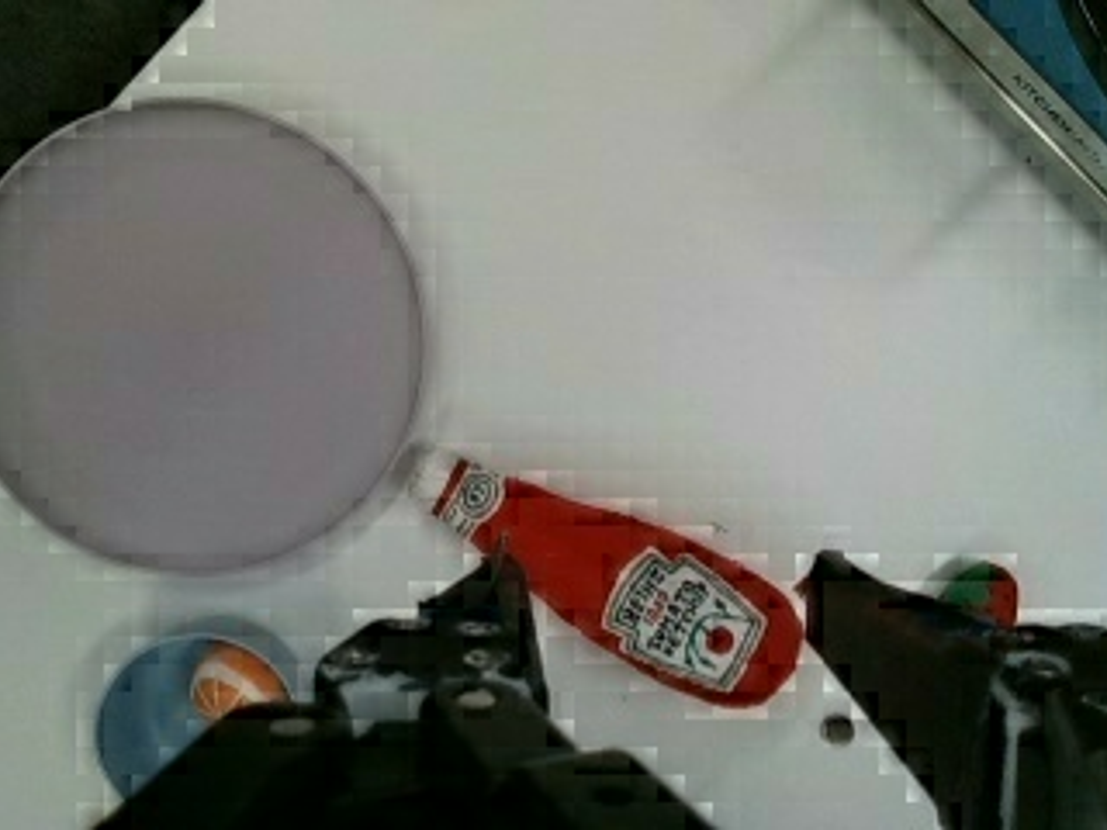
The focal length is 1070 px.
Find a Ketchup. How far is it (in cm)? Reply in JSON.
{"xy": [662, 596], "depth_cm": 52.7}
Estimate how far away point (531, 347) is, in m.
0.58
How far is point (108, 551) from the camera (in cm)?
56.0
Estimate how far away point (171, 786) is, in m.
0.10
